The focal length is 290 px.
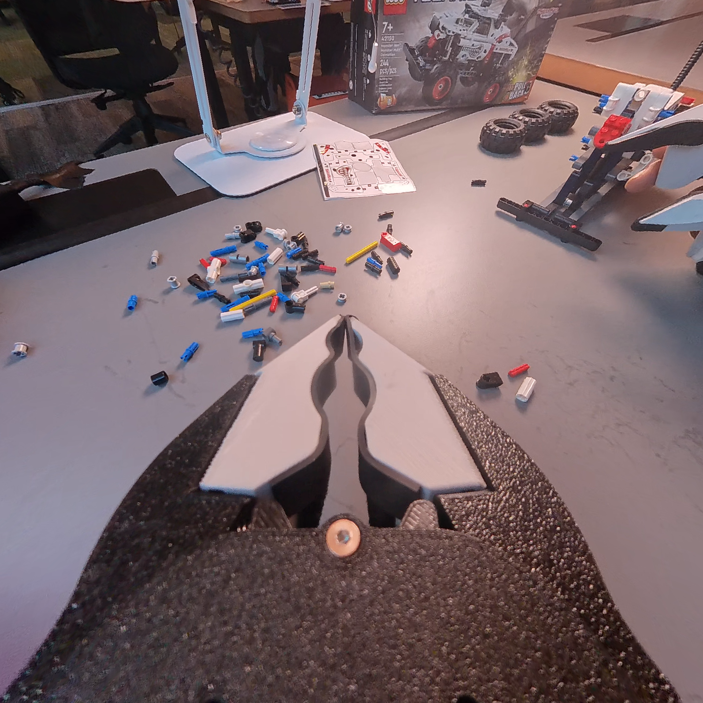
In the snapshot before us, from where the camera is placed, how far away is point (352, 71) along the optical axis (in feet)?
1.557

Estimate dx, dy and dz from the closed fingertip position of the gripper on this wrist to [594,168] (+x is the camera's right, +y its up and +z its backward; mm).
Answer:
(236, 163, -134)

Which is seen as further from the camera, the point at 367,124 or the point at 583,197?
the point at 367,124

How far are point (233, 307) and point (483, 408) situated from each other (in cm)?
19.7

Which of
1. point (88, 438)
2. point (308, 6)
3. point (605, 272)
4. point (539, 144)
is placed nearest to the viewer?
point (88, 438)

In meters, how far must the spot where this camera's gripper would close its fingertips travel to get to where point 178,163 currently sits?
0.384

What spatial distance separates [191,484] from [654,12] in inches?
56.78

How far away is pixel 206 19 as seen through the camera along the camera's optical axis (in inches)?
92.63

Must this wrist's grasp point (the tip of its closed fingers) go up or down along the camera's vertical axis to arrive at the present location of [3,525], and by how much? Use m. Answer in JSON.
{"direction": "down", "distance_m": 0.104}

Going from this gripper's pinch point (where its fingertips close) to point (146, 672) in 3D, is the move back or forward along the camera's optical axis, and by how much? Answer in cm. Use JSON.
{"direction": "back", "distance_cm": 11.4}

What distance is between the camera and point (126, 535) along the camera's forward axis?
5.6 centimetres

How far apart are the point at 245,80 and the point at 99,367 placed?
6.426 ft

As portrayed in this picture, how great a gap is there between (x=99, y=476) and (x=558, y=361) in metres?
0.298

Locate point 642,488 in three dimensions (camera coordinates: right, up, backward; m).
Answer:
(0.160, -0.075, -0.162)

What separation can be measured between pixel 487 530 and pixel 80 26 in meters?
2.425

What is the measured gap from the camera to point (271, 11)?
1.193 meters

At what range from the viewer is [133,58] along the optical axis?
1.497m

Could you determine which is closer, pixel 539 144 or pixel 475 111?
pixel 539 144

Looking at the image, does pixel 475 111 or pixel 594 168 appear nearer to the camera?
pixel 594 168

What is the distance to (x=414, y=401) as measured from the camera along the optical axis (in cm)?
8.7

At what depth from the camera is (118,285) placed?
25.0 cm

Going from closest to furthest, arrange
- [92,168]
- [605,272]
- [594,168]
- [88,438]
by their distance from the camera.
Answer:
1. [88,438]
2. [605,272]
3. [594,168]
4. [92,168]

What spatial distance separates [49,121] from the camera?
217.4 cm

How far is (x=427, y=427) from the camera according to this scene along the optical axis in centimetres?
7.9

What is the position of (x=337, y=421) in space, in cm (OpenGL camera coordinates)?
(-0.9, -4.4, -18.4)

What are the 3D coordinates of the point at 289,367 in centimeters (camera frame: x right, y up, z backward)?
(-2.1, -0.5, -10.0)

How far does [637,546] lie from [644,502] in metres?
0.024
